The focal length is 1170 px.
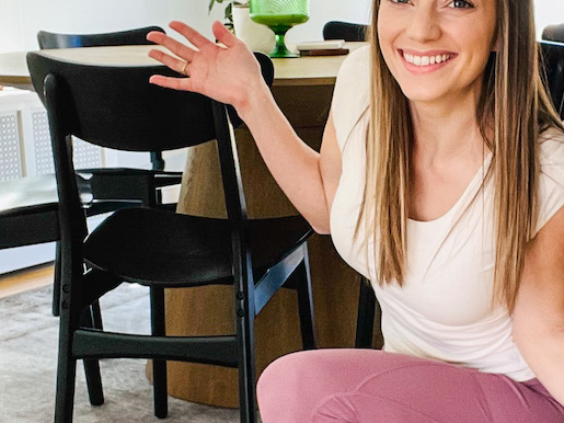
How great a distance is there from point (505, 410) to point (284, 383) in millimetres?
307

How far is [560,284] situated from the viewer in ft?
4.97

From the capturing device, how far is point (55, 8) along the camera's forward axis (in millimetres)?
4593

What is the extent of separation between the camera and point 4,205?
270 cm

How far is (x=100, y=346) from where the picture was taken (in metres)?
2.16

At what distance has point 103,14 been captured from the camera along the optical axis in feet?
15.8

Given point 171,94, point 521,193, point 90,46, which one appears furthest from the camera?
point 90,46

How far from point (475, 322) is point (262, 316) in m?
1.16

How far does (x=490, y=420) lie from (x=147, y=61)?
4.01 ft

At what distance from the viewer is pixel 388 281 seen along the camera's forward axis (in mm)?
1619

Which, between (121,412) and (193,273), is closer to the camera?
(193,273)

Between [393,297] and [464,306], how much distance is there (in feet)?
0.45

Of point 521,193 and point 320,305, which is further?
point 320,305

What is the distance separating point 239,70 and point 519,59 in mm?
482

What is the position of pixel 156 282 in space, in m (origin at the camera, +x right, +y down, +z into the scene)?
(-0.23, 0.13, 2.15)

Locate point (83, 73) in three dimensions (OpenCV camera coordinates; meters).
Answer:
(-0.34, -0.24, 2.08)

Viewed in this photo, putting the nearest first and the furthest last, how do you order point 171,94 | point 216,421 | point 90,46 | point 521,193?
1. point 521,193
2. point 171,94
3. point 216,421
4. point 90,46

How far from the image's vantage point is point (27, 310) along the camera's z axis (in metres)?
3.69

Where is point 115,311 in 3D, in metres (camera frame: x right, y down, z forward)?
(-0.50, 0.31, 3.60)

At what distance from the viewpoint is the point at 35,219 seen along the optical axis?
8.45ft

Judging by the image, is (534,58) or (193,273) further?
(193,273)

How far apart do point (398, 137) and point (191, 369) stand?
4.31 feet

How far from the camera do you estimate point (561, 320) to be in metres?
1.49
